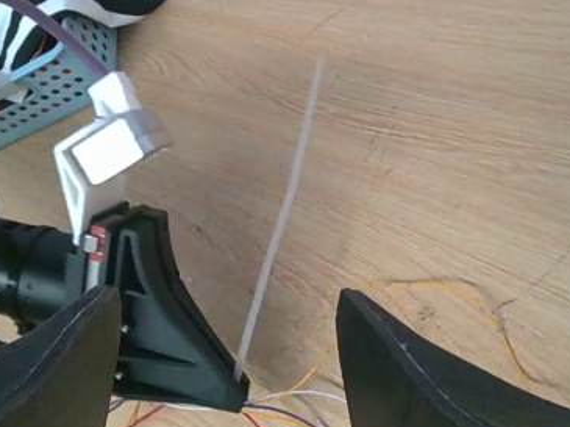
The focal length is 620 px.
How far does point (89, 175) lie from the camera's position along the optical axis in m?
0.316

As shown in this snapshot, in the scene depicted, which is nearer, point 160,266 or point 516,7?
point 160,266

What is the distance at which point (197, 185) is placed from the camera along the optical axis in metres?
0.495

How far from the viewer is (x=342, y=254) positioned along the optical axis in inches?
16.04

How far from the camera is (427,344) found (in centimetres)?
10.8

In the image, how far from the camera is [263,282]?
427mm

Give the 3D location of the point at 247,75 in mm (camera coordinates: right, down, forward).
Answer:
(-32, -116, 519)

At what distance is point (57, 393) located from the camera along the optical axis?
3.65 inches

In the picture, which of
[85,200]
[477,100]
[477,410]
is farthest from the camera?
[477,100]

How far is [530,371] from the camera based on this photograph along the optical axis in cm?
32.6

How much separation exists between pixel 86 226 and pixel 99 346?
0.698 ft

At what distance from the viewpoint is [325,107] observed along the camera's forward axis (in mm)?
466

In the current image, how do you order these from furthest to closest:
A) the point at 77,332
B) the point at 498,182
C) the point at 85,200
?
the point at 498,182 > the point at 85,200 > the point at 77,332

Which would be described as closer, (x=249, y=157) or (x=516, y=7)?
(x=516, y=7)

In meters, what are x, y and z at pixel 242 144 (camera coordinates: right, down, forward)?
(-0.034, -0.055, 0.490)

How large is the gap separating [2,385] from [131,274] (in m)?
0.252

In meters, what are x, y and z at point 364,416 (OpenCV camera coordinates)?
(0.015, 0.040, 0.120)

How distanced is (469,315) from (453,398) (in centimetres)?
28.4

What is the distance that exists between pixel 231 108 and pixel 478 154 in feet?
0.690

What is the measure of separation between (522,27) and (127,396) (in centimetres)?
34.2

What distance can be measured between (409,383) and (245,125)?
42.1cm

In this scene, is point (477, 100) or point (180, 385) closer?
point (180, 385)

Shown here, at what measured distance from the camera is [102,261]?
0.317 m
